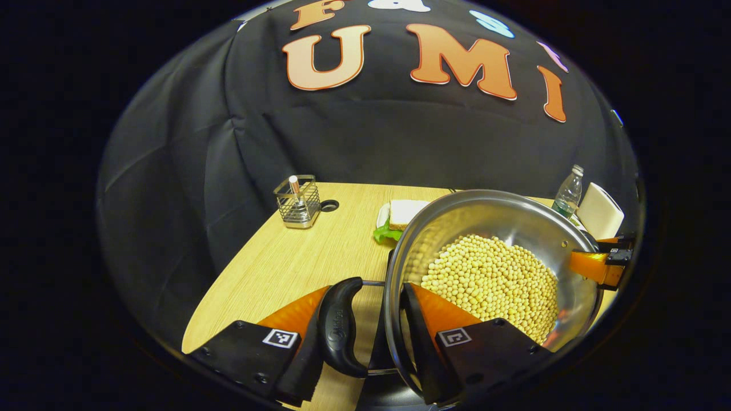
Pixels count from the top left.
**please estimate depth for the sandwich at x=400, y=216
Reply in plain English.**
34.7 cm from the camera.

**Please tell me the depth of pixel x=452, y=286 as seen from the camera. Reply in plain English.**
I'd say 16.0 cm.

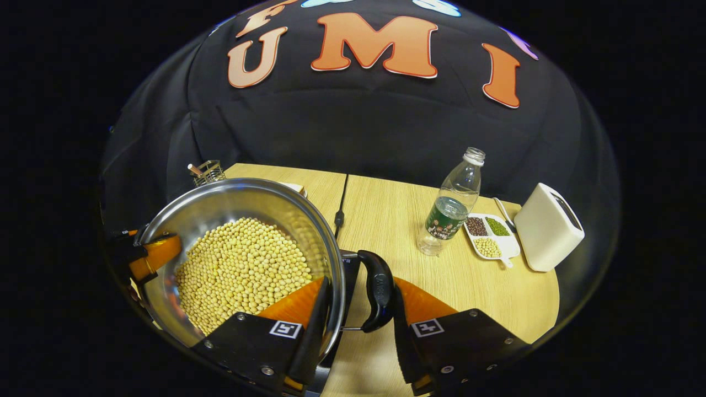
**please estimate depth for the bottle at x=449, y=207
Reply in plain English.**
21.4 cm from the camera.

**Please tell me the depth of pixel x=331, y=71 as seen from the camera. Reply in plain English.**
I'd say 31.7 cm.

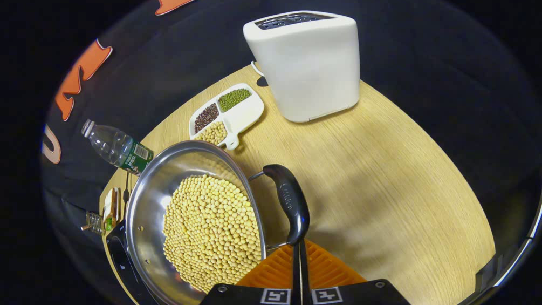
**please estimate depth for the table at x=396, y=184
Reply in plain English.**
14.0 cm from the camera.

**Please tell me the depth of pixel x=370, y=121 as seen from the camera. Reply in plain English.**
I'd say 19.2 cm.

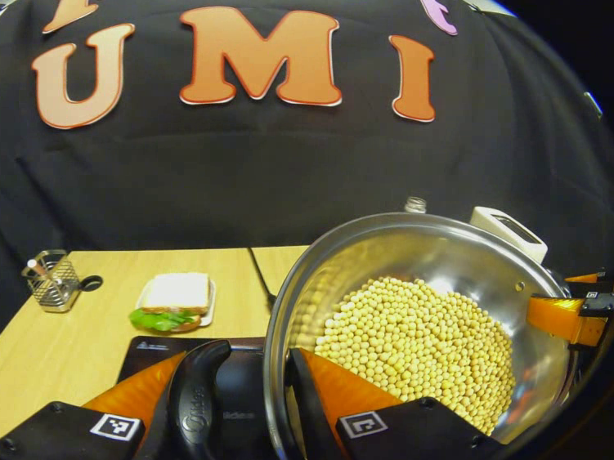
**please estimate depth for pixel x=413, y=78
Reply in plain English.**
49.8 cm from the camera.

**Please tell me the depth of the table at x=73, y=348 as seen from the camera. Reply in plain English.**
I'd say 22.5 cm.

